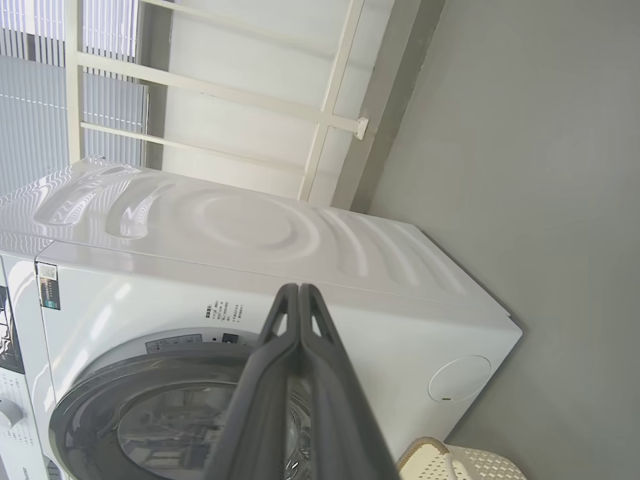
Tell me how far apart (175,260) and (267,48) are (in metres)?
0.897

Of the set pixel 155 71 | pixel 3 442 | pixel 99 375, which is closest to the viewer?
pixel 99 375

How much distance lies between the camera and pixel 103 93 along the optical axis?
98.1cm

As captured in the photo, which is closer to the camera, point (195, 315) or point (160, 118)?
point (195, 315)

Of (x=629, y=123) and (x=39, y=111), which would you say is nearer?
(x=629, y=123)

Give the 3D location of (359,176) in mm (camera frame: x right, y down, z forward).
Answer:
(125, -207, 1069)

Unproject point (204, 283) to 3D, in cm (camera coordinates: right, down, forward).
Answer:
(-13.9, 5.3, 38.4)

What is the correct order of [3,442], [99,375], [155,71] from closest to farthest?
[99,375] < [3,442] < [155,71]

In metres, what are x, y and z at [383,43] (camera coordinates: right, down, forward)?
(0.208, -0.643, 1.076)

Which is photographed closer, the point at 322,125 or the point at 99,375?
the point at 99,375

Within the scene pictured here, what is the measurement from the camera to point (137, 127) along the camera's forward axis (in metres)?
1.043

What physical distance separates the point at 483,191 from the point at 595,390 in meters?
0.359

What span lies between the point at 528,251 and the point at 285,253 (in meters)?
0.368

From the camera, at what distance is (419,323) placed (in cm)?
44.2

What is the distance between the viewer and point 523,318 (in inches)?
20.03

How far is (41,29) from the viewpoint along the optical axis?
0.889 meters

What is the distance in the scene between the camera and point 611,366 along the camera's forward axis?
0.384 m

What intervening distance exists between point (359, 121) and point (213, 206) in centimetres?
69.0

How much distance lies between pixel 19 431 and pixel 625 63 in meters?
1.004

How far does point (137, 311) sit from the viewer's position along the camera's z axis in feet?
1.247

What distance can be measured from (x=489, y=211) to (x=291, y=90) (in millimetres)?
771

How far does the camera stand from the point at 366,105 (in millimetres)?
1134

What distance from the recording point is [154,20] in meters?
0.944
